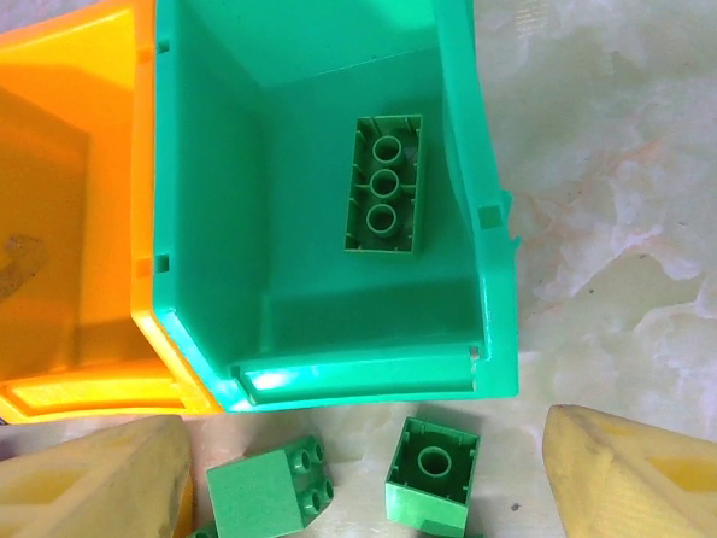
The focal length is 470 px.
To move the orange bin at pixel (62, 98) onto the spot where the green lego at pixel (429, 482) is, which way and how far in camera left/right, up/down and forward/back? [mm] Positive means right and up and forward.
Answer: 191, -174, -74
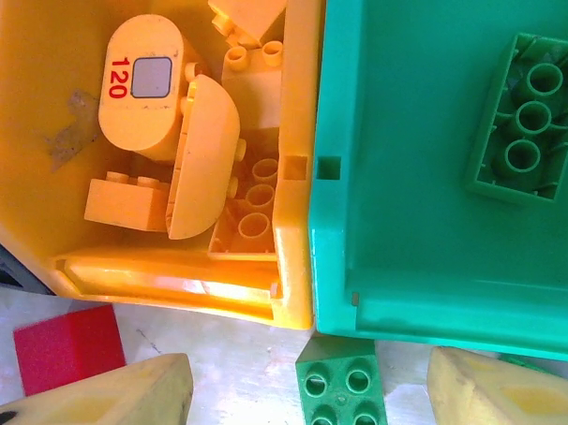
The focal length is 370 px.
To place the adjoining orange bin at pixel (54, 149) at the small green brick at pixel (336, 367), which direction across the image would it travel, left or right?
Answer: right
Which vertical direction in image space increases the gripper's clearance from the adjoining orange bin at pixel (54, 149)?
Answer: down
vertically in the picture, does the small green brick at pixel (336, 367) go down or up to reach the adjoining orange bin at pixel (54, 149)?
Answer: up
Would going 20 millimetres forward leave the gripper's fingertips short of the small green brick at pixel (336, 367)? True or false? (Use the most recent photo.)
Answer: true
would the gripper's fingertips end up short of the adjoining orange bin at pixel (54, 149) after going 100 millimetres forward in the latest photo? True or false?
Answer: false
